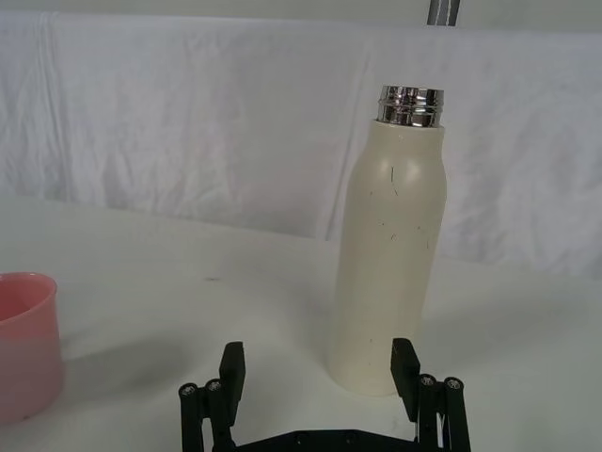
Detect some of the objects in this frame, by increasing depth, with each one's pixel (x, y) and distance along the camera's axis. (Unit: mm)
- cream metal bottle: [396, 198], 225 mm
- pink plastic cup: [31, 365], 242 mm
- white curtain: [248, 123], 594 mm

